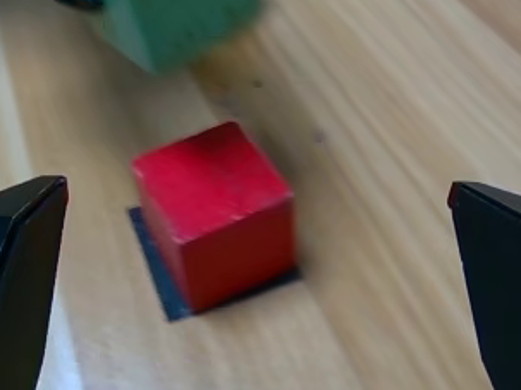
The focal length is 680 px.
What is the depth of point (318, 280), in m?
0.23
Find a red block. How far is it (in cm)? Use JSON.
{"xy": [215, 208], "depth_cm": 20.7}
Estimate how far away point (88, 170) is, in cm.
27.8
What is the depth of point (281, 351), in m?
0.21
